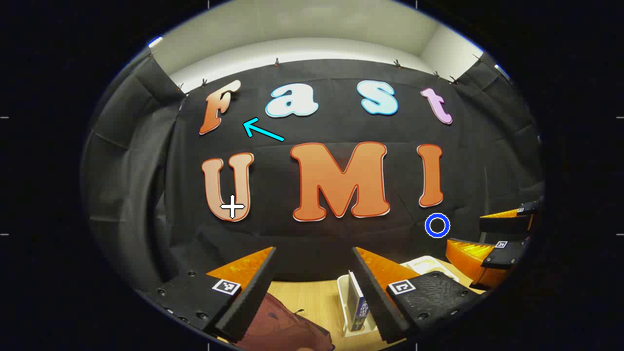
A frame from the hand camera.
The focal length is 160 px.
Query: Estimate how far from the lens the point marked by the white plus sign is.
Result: 574 millimeters
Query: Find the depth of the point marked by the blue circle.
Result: 486 millimeters
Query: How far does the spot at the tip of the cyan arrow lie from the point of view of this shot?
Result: 588 millimeters
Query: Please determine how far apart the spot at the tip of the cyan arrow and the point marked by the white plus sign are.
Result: 393 millimeters
